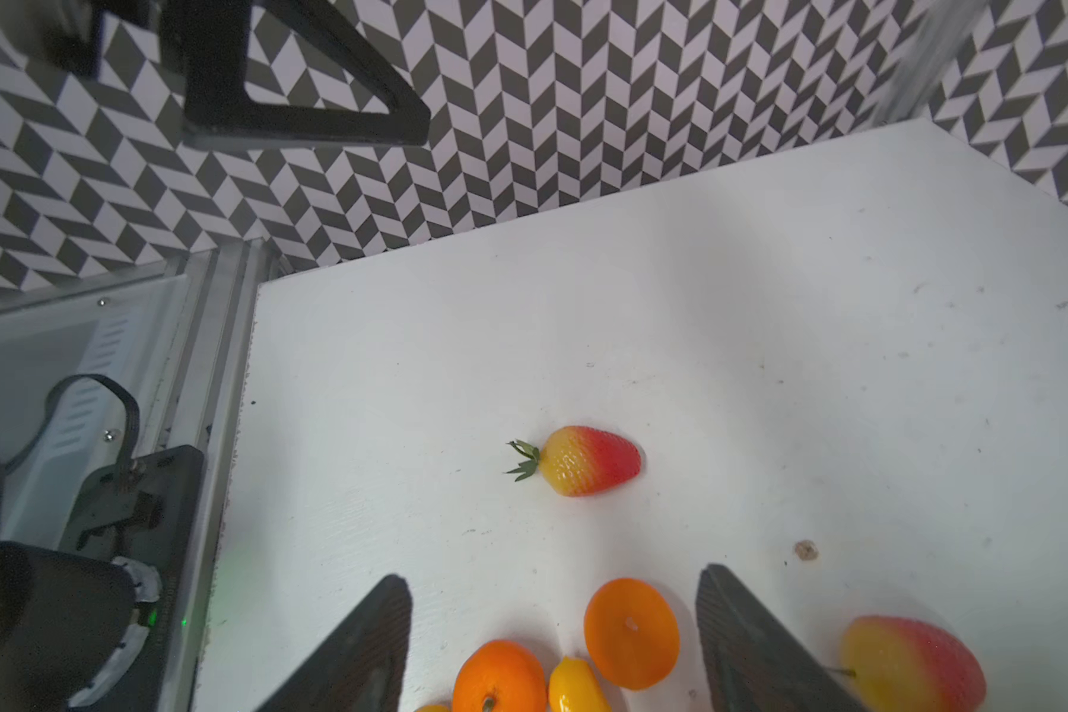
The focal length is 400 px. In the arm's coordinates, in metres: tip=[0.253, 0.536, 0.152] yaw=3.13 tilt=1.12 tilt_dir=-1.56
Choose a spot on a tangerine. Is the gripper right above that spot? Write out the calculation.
Tangerine: at (631, 633)
Spot straight below the gripper: (527, 645)
Error right in the picture ≈ 0.051 m
Error up in the picture ≈ 0.005 m
Picture right, in the arm's axes = (cos(yaw), sin(yaw)) = (cos(3.13), sin(3.13)) = (-1.000, 0.012)
Picture up, in the arm's axes = (-sin(yaw), cos(yaw)) = (-0.012, -1.000)
Move = error right × picture right + error up × picture up = 0.051 × (-1.000, 0.012) + 0.005 × (-0.012, -1.000) = (-0.051, -0.004) m
Goal = tip + move = (0.253, 0.536) + (-0.051, -0.004) = (0.202, 0.532) m
Length of the move = √((-0.051)² + (-0.004)²) = 0.051 m
Lined up (within 0.02 m)? 0.051 ≥ 0.02, so no
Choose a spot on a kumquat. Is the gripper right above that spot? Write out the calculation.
Kumquat: at (575, 689)
Spot straight below the gripper: (527, 645)
Error right in the picture ≈ 0.021 m
Error up in the picture ≈ -0.017 m
Picture right, in the arm's axes = (cos(yaw), sin(yaw)) = (cos(3.13), sin(3.13)) = (-1.000, 0.012)
Picture up, in the arm's axes = (-sin(yaw), cos(yaw)) = (-0.012, -1.000)
Move = error right × picture right + error up × picture up = 0.021 × (-1.000, 0.012) + (-0.017) × (-0.012, -1.000) = (-0.021, 0.017) m
Goal = tip + move = (0.253, 0.536) + (-0.021, 0.017) = (0.232, 0.553) m
Length of the move = √((-0.021)² + 0.017²) = 0.027 m
Lined up (within 0.02 m)? 0.027 ≥ 0.02, so no
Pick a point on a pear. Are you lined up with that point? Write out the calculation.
Pear: at (911, 664)
Spot straight below the gripper: (527, 645)
Error right in the picture ≈ 0.166 m
Error up in the picture ≈ -0.007 m
Picture right, in the arm's axes = (cos(yaw), sin(yaw)) = (cos(3.13), sin(3.13)) = (-1.000, 0.012)
Picture up, in the arm's axes = (-sin(yaw), cos(yaw)) = (-0.012, -1.000)
Move = error right × picture right + error up × picture up = 0.166 × (-1.000, 0.012) + (-0.007) × (-0.012, -1.000) = (-0.166, 0.009) m
Goal = tip + move = (0.253, 0.536) + (-0.166, 0.009) = (0.087, 0.545) m
Length of the move = √((-0.166)² + 0.009²) = 0.166 m
Lined up (within 0.02 m)? 0.166 ≥ 0.02, so no
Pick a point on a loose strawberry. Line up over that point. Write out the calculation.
Loose strawberry: at (588, 460)
Spot straight below the gripper: (527, 645)
Error right in the picture ≈ 0.038 m
Error up in the picture ≈ 0.083 m
Picture right, in the arm's axes = (cos(yaw), sin(yaw)) = (cos(3.13), sin(3.13)) = (-1.000, 0.012)
Picture up, in the arm's axes = (-sin(yaw), cos(yaw)) = (-0.012, -1.000)
Move = error right × picture right + error up × picture up = 0.038 × (-1.000, 0.012) + 0.083 × (-0.012, -1.000) = (-0.039, -0.083) m
Goal = tip + move = (0.253, 0.536) + (-0.039, -0.083) = (0.214, 0.453) m
Length of the move = √((-0.039)² + (-0.083)²) = 0.092 m
Already lined up (within 0.02 m)? 0.092 ≥ 0.02, so no
